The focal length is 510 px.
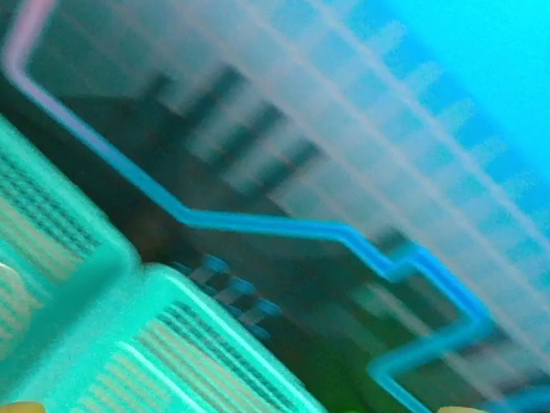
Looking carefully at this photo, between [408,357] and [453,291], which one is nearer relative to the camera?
[453,291]

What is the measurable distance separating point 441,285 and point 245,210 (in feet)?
0.629

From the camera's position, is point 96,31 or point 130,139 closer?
point 96,31

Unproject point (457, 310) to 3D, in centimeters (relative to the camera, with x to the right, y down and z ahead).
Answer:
(17.0, 9.7, 47.8)

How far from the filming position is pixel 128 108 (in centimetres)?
43.2

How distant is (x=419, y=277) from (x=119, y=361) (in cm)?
31.4

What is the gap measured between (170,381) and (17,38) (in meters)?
0.368

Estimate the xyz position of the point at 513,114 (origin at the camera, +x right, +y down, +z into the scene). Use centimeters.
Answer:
(16.6, -6.3, 37.1)

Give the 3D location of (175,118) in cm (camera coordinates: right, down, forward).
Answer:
(-8.5, -7.4, 42.8)

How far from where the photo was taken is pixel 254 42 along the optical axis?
1.242 ft

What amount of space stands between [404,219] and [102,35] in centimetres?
28.8

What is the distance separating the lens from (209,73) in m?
0.399

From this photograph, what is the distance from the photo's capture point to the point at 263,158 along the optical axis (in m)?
0.432

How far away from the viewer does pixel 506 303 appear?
463mm

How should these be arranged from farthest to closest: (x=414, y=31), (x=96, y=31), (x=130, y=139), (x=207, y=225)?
(x=207, y=225) > (x=130, y=139) > (x=96, y=31) > (x=414, y=31)

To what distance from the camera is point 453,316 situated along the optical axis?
485mm

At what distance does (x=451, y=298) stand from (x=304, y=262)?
0.452 feet

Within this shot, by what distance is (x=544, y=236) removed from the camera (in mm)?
419

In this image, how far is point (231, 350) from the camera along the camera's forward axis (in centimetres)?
51.0

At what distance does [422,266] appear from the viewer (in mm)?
460

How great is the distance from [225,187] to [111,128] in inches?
4.51

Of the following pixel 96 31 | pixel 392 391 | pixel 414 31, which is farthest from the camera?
pixel 392 391

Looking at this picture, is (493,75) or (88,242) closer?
(493,75)
